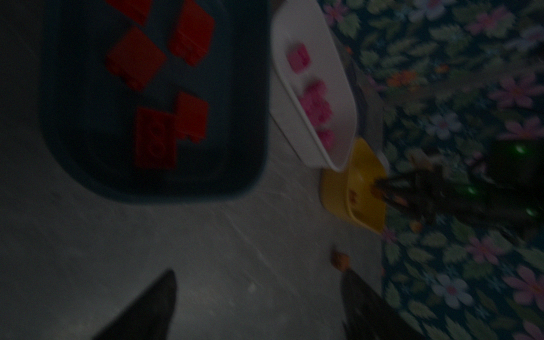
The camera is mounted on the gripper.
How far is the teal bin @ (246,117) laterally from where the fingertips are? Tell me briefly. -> It comes to 21 mm left.
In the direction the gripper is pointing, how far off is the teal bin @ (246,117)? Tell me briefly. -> 163 mm forward.
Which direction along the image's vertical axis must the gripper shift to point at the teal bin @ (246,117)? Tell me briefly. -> Up, in the image.
